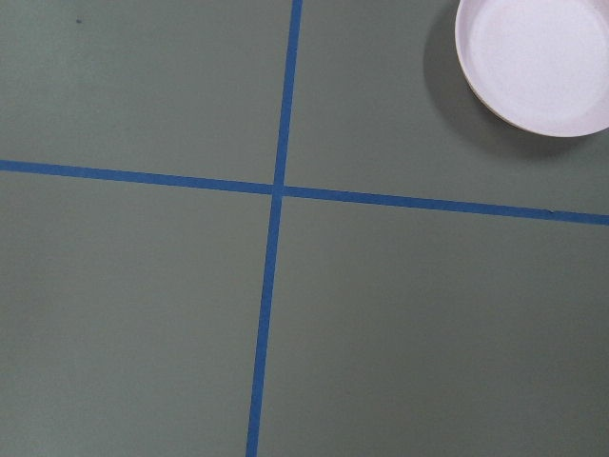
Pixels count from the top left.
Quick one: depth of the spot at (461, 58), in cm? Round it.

Approx. 41 centimetres.

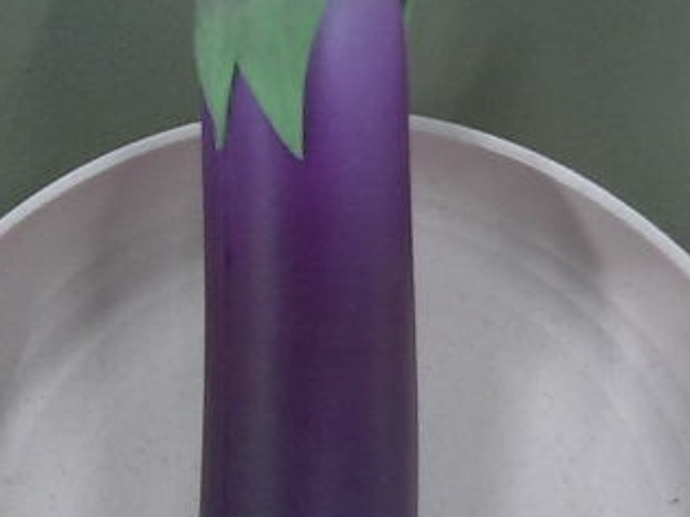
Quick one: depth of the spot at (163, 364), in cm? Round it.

Approx. 22 centimetres.

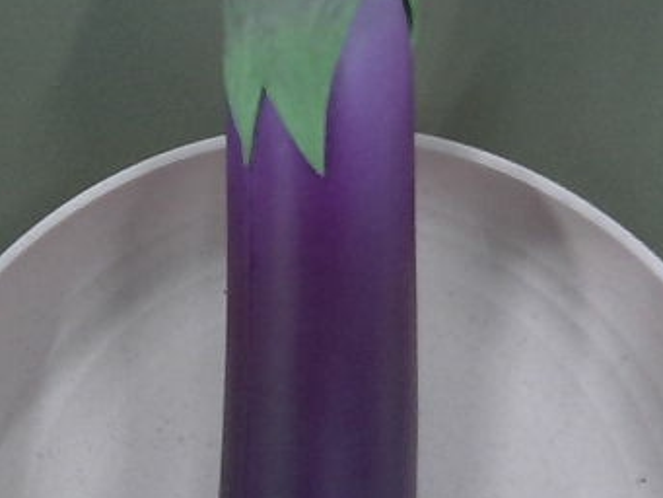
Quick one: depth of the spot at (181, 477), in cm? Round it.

Approx. 22 centimetres.

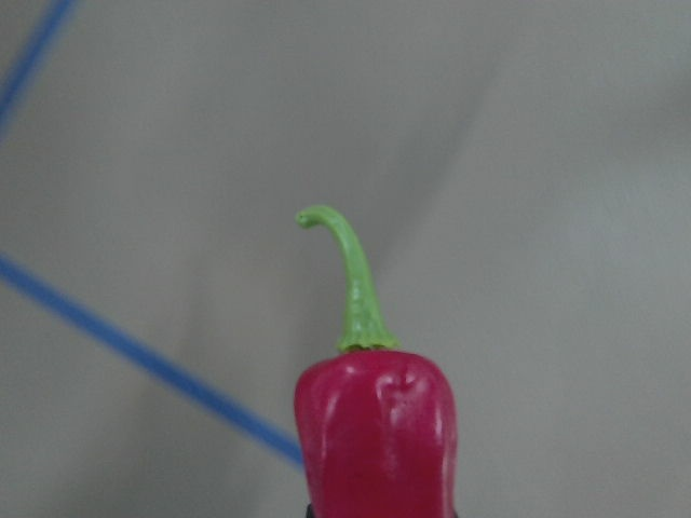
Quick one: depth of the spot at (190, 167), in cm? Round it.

Approx. 25 centimetres.

